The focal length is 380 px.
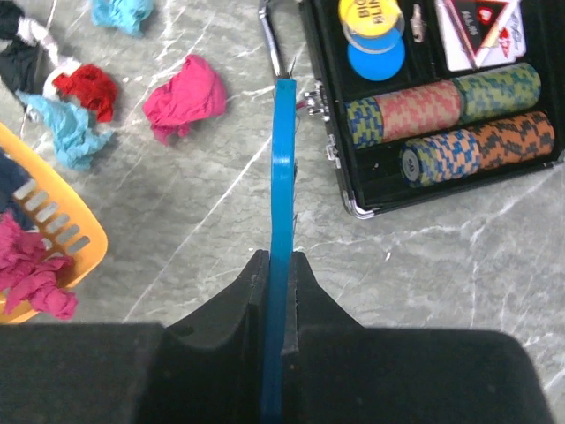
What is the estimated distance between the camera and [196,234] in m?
0.343

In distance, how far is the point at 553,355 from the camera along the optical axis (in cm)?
38.9

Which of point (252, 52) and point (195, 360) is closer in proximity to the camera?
point (195, 360)

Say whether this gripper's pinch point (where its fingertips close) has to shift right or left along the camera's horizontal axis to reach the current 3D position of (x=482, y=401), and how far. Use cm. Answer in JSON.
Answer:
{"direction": "right", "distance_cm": 1.6}

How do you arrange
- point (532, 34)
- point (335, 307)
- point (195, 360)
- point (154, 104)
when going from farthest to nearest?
point (532, 34)
point (154, 104)
point (335, 307)
point (195, 360)

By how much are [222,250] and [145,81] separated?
0.159 meters

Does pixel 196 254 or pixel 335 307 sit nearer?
pixel 335 307

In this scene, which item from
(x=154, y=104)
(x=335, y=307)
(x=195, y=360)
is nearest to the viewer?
(x=195, y=360)

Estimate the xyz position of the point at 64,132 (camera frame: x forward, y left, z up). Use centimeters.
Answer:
(30.9, 17.4, 6.4)

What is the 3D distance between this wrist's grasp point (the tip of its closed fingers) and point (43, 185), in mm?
147

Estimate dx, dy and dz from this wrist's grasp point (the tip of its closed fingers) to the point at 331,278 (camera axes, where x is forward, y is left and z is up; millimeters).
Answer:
(209, -47, -44)

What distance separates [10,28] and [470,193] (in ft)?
1.349

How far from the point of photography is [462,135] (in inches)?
12.38

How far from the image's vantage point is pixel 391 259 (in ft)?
1.187

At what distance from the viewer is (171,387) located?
0.038 m

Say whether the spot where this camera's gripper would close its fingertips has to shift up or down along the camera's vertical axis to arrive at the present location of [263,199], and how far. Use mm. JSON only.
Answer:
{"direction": "up", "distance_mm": 29}

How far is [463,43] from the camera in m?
0.319

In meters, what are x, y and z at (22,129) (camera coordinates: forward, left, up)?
(0.322, 0.216, 0.069)

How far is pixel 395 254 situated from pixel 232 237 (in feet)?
0.505

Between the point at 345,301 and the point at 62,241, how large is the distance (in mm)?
242

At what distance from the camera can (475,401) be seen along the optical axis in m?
0.030

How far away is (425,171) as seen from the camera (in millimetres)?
308

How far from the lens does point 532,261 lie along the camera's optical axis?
376 millimetres

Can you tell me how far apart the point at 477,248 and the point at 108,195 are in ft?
1.138

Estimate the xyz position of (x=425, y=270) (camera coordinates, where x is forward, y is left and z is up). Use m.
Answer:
(0.366, -0.139, -0.057)

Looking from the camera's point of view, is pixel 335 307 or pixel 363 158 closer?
pixel 335 307

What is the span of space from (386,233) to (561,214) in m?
0.186
